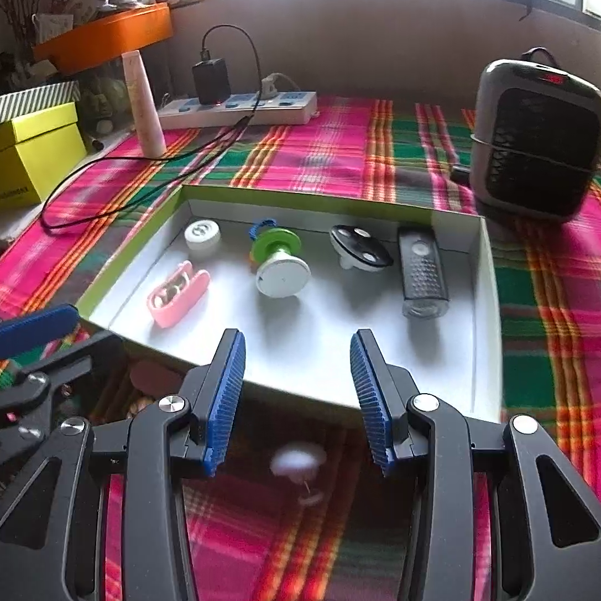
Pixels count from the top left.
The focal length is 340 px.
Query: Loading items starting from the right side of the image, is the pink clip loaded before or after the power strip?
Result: after
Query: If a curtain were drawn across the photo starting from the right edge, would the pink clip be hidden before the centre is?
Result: no
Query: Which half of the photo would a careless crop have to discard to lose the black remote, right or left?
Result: right
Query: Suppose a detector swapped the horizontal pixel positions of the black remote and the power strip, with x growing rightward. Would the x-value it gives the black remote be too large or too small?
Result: too small
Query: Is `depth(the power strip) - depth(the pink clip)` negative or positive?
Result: positive
